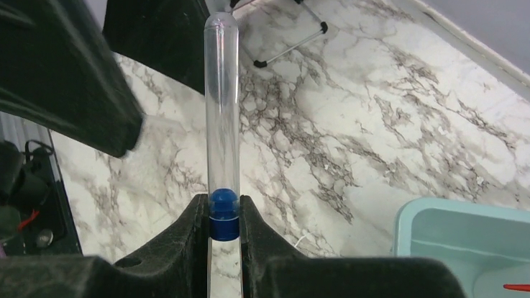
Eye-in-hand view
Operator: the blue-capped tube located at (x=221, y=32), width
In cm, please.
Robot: Maybe 1.2 cm.
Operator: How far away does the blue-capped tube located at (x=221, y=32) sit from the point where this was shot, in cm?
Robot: Around 10.8 cm.
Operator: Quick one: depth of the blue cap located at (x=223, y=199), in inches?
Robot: Its depth is about 4.7 in.
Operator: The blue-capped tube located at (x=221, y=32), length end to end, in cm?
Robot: I'd put the blue-capped tube located at (x=221, y=32) at 8.4 cm.
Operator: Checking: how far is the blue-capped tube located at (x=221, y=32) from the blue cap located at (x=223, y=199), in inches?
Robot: approx 2.4 in
